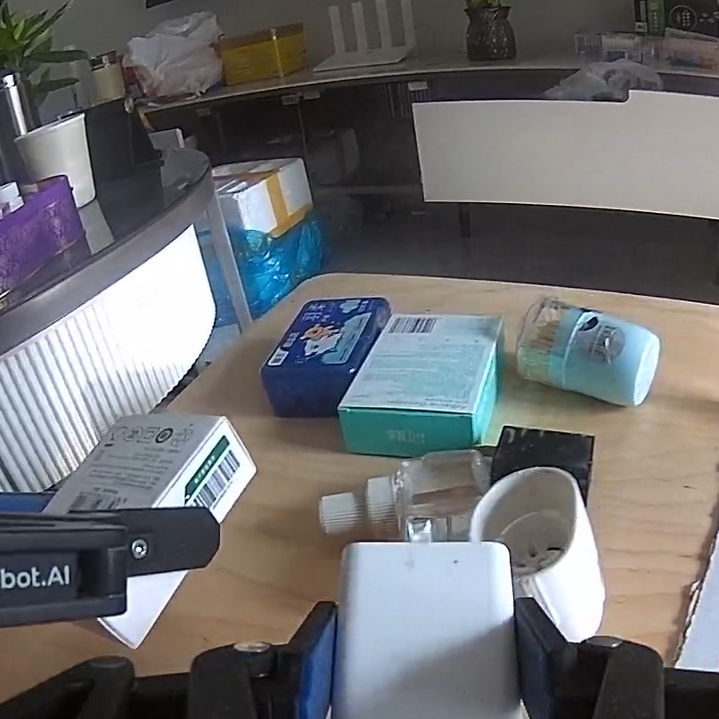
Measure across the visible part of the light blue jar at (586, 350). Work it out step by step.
Actual size ≈ 4.5 cm
Opposite edges: (574, 393), (599, 311)
Size in the image = √((599 − 574)² + (393 − 311)²) = 86 px
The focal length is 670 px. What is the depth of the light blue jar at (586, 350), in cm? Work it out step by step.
Distance from the camera = focal length × actual size / size in the image = 670 × 4.5 / 86 = 35.1 cm
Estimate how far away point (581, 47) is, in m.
1.12
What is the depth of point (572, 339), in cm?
33.3
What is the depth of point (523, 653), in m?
0.12
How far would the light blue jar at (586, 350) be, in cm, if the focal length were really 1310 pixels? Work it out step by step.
Distance from the camera = focal length × actual size / size in the image = 1310 × 4.5 / 86 = 68.5 cm
